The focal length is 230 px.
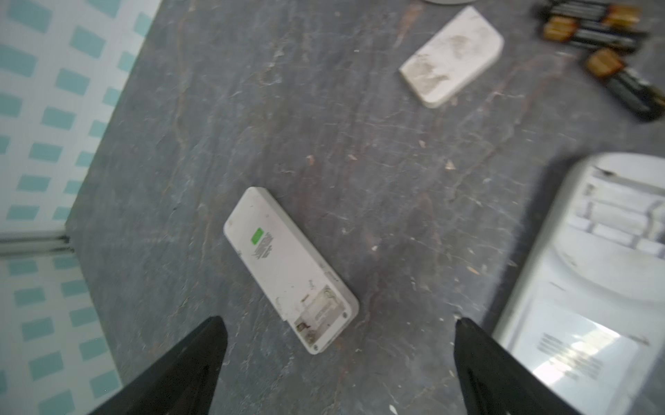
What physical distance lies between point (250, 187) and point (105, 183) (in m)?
0.316

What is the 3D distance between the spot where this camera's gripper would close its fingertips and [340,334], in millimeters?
105

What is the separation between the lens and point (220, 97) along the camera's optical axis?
0.260 m

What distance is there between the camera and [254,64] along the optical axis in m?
0.242

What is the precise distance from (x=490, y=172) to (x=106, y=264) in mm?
494

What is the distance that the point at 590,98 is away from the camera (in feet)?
0.434

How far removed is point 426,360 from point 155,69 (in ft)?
1.445

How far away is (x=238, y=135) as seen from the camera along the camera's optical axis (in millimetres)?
246

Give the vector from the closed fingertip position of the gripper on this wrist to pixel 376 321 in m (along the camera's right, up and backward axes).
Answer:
(0.030, -0.034, -0.081)

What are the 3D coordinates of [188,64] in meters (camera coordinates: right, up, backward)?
(-0.185, 0.158, -0.288)

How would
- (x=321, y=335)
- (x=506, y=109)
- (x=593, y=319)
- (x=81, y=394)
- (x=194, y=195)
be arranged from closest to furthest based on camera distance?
(x=593, y=319) < (x=506, y=109) < (x=321, y=335) < (x=194, y=195) < (x=81, y=394)

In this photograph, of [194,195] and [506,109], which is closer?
[506,109]

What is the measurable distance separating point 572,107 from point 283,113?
20.9cm

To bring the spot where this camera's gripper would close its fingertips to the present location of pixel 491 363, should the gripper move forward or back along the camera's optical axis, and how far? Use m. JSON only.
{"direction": "back", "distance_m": 0.021}

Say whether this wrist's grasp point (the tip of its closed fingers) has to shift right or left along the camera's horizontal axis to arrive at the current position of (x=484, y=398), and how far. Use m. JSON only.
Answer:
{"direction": "right", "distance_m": 0.050}

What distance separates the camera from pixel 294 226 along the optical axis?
20.5 cm

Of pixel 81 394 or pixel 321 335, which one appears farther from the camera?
pixel 81 394

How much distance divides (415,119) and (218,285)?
24.2 centimetres

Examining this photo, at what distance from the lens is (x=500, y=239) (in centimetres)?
14.6

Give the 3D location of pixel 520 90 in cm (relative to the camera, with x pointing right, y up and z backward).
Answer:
(11.5, 6.5, -14.6)

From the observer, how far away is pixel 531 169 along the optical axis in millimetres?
142

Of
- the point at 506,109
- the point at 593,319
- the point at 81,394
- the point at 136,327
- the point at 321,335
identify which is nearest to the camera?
the point at 593,319

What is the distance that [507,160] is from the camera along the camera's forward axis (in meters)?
0.147

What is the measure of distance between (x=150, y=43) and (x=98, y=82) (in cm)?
11.7

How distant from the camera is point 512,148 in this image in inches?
5.75

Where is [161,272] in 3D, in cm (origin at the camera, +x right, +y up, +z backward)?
(-21.8, -8.4, -28.8)

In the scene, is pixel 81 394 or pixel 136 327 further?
pixel 81 394
